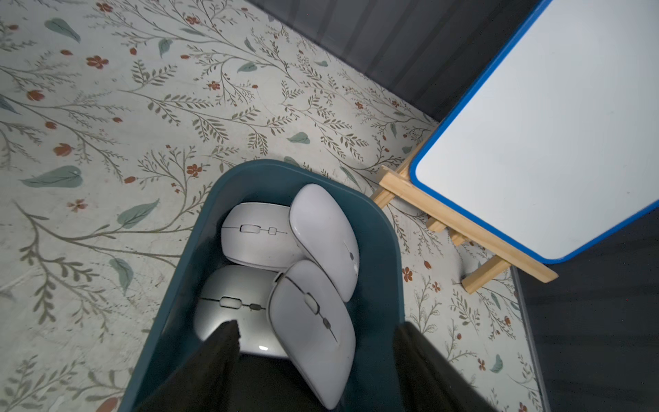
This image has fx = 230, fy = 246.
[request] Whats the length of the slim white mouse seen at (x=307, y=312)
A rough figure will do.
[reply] 4 in
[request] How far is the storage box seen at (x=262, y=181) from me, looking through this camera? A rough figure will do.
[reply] 8 in
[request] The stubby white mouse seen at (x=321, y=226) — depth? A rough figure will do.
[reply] 7 in
